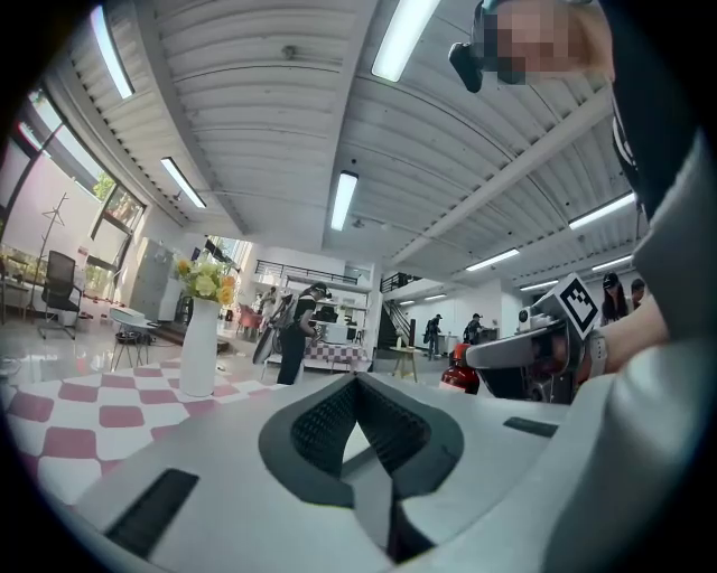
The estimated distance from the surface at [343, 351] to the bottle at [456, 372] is 1.96 meters.
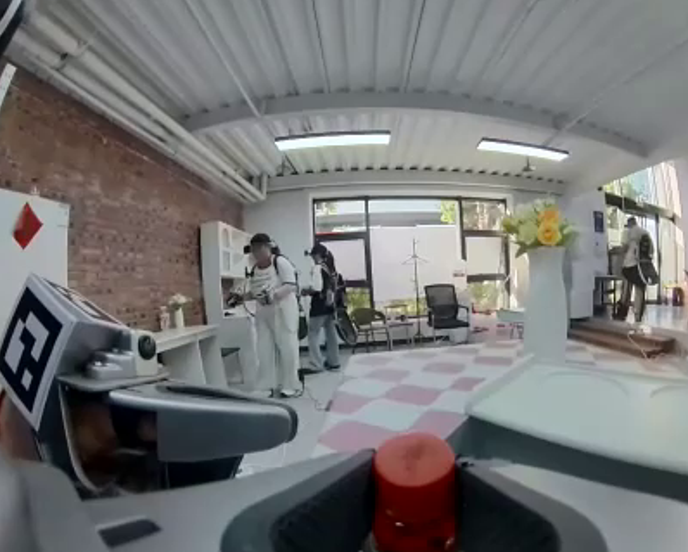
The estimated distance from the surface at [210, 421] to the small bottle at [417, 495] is 0.11 meters.
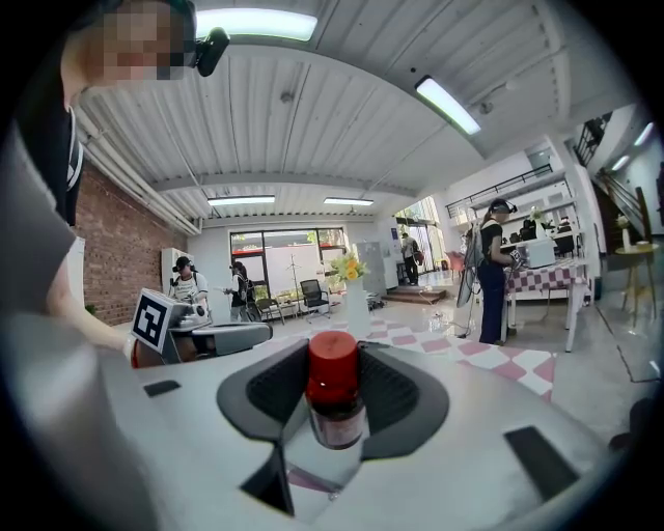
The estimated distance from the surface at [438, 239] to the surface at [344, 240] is 3.34 meters.
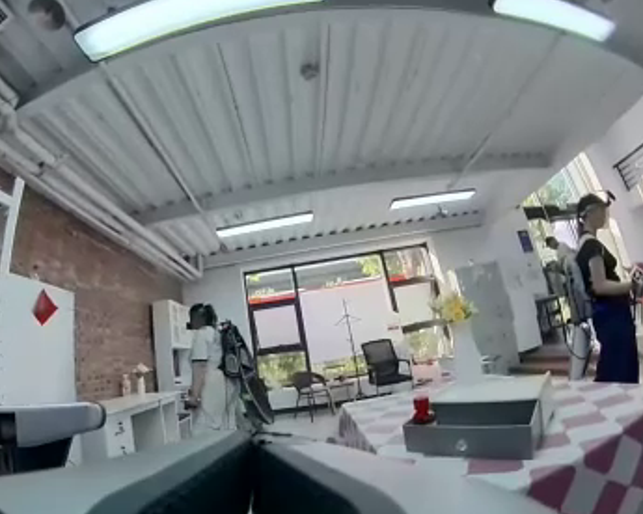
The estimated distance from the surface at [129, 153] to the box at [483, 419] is 2.97 meters.
